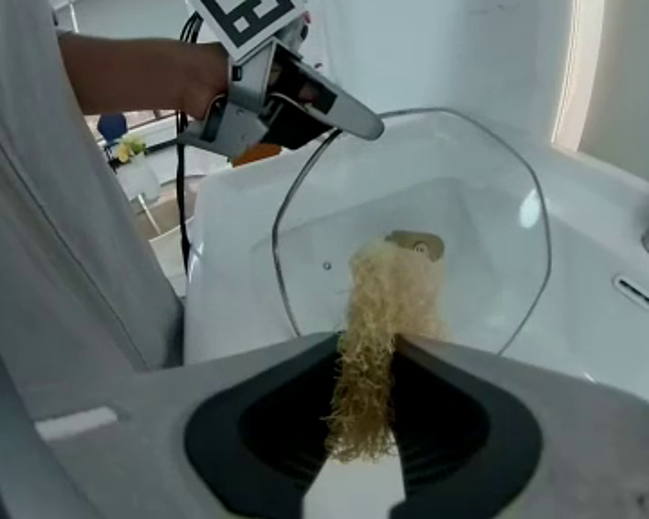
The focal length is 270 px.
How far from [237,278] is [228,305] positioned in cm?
4.0

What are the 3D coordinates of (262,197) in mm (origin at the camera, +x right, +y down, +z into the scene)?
(-102, -98, 435)

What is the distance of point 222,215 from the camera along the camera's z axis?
0.388 meters

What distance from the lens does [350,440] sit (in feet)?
0.320

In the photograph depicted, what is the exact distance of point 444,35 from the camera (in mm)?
385

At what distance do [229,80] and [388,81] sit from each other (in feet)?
2.205

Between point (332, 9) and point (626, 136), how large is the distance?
1.104 metres

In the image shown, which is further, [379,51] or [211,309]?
[379,51]

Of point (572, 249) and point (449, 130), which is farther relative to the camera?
point (449, 130)

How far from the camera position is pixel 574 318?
0.247m

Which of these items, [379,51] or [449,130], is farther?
[379,51]

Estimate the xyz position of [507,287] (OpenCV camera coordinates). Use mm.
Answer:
(253, 50, 336)

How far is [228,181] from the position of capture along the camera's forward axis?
0.456 metres

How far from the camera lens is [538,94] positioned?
0.930ft

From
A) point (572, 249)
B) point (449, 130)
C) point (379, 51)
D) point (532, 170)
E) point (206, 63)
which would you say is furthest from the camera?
point (379, 51)

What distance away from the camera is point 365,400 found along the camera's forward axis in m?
0.097

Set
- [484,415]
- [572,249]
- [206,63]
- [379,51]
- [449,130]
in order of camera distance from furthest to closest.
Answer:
1. [379,51]
2. [449,130]
3. [572,249]
4. [206,63]
5. [484,415]

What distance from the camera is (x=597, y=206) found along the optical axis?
229 millimetres

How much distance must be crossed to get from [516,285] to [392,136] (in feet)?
1.200

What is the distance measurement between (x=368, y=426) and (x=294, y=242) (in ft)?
0.957

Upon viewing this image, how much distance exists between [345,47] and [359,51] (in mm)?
143

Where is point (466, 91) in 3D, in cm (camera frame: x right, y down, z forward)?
(26.7, -31.8, 40.8)

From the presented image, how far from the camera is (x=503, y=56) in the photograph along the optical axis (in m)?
0.292
